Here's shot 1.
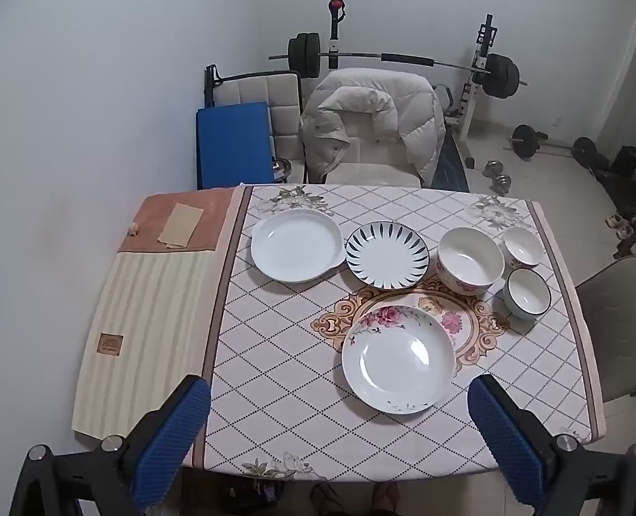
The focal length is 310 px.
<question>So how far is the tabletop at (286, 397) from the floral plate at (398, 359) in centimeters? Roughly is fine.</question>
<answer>approximately 21cm</answer>
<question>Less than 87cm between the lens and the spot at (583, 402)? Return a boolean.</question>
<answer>true</answer>
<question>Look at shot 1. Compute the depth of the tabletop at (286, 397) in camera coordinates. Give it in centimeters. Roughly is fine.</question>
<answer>approximately 51cm</answer>
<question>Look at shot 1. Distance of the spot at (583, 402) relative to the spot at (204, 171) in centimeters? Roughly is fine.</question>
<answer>approximately 142cm</answer>
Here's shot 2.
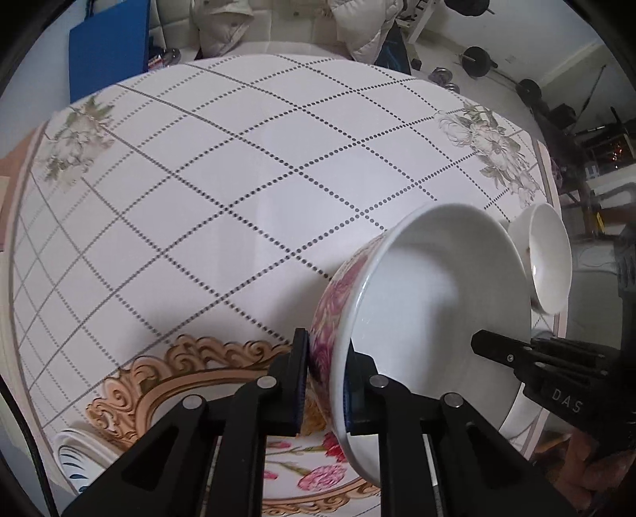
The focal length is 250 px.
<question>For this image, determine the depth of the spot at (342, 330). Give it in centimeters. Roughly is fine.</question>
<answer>approximately 8cm</answer>
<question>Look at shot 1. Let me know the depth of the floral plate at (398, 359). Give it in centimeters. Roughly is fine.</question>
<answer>approximately 54cm</answer>
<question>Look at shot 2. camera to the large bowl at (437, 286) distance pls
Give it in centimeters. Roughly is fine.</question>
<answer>approximately 16cm</answer>
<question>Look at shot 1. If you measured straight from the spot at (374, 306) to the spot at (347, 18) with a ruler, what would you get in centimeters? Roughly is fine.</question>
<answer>approximately 210cm</answer>
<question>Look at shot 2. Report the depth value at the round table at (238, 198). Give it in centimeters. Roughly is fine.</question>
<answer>approximately 18cm</answer>
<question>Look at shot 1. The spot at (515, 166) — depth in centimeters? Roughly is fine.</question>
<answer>approximately 202cm</answer>
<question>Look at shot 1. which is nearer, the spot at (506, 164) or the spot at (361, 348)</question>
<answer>the spot at (361, 348)</answer>
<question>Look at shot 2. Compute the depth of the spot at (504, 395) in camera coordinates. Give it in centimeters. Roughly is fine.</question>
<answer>approximately 12cm</answer>
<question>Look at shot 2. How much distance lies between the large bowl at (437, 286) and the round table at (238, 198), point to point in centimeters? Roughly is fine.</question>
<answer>approximately 16cm</answer>
